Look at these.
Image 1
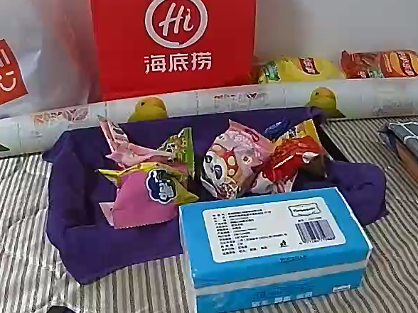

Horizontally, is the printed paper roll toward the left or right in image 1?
left

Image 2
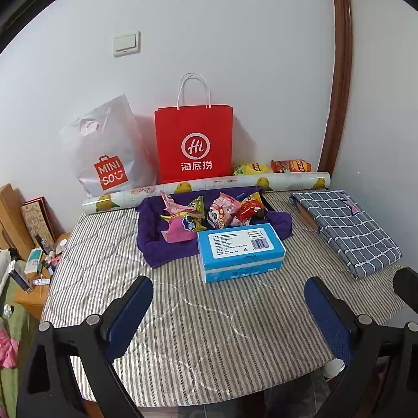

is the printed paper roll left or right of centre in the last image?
right

